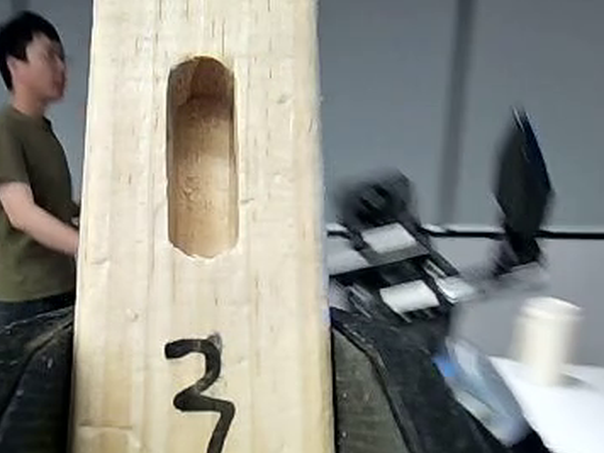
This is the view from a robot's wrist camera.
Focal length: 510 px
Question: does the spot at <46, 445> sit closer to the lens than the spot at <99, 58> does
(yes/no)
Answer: yes

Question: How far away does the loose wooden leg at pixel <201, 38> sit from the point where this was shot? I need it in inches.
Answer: 3.7 in

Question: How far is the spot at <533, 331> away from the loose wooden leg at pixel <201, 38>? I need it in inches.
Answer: 48.4 in

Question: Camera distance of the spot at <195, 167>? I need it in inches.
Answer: 3.6 in

